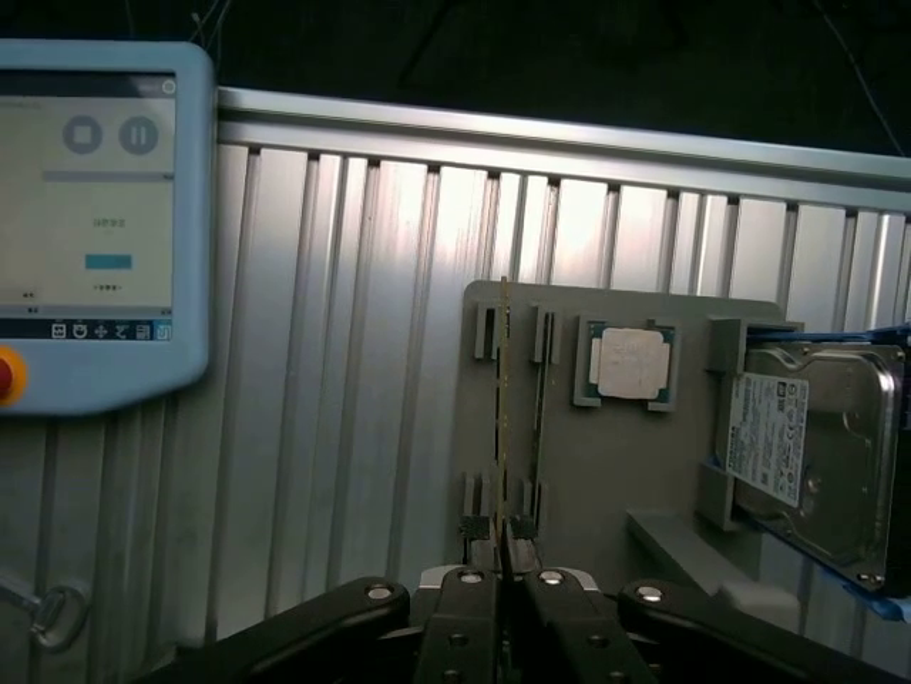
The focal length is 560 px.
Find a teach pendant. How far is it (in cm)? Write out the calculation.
Location: (84, 214)
Endpoints: (108, 42), (108, 409)
Size in pixels = 409 - 42 = 367 px
Real size: about 22.1 cm
Depth = focal length * real size / size in pixels = 560 * 22.1 / 367 = 33.7 cm
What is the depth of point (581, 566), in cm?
36.4
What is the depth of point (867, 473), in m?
0.227
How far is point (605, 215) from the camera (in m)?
0.369
